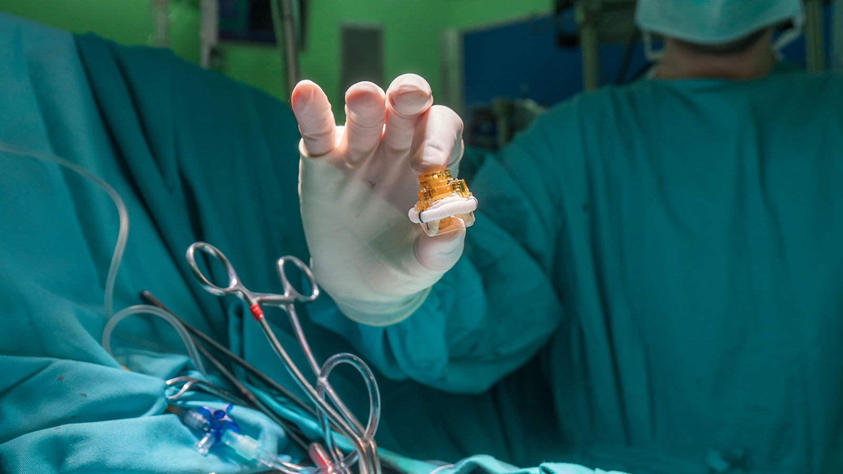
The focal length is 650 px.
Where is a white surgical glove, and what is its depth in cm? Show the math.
Location: (374, 194)
Edges: (371, 82), (378, 324)
Apparent size = sqrt((378 - 371)**2 + (324 - 82)**2) = 242 px
Actual size ~ 17.5 cm
Distance from the camera = focal length * actual size / apparent size = 650 * 17.5 / 242 = 47.0 cm
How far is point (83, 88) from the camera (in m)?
0.56
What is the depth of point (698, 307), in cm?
68.7
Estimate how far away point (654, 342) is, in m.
0.70
